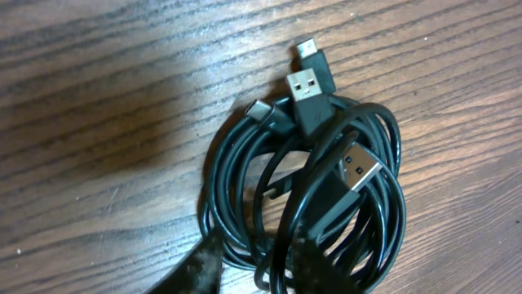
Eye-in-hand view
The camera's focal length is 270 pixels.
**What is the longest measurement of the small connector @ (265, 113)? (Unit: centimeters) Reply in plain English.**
The physical length of the small connector @ (265, 113) comes to roughly 2 cm.

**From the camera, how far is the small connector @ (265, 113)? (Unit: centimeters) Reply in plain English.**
The depth of the small connector @ (265, 113) is 12 cm.

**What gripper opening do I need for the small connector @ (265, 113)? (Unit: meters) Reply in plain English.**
Measured across, the small connector @ (265, 113) comes to 0.01 m.

